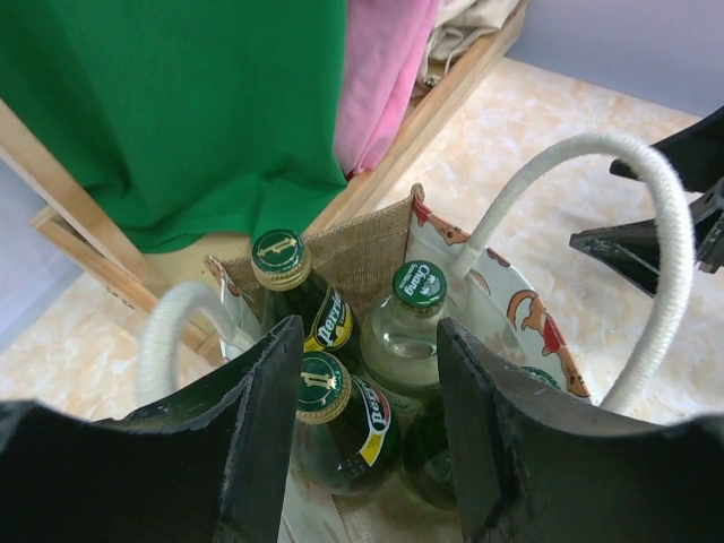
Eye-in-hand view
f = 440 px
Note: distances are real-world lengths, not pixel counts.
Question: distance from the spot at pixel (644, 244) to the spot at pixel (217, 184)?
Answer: 14 in

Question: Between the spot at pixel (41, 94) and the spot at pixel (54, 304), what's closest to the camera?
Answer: The spot at pixel (41, 94)

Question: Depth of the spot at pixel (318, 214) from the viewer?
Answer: 15 in

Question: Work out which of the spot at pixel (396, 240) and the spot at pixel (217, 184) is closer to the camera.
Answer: The spot at pixel (396, 240)

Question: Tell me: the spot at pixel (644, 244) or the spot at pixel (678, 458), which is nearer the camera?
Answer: The spot at pixel (678, 458)

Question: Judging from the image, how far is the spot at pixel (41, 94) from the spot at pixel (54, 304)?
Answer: 8 in

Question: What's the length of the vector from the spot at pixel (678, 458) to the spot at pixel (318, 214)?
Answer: 14 in

